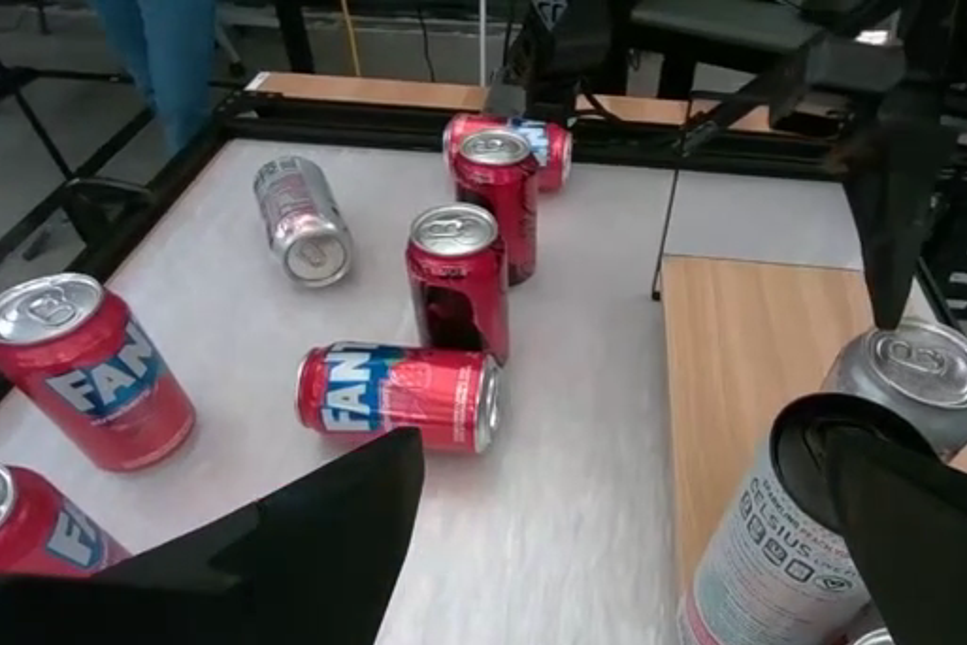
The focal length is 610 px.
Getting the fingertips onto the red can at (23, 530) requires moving 23.2 centimetres left, 10.1 centimetres down and 11.0 centimetres forward.
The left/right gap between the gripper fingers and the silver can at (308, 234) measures 21.2 centimetres left.
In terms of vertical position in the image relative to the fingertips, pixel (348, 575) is further down.
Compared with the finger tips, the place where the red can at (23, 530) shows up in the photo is lower.
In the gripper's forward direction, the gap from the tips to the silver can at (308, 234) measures 38.2 centimetres.
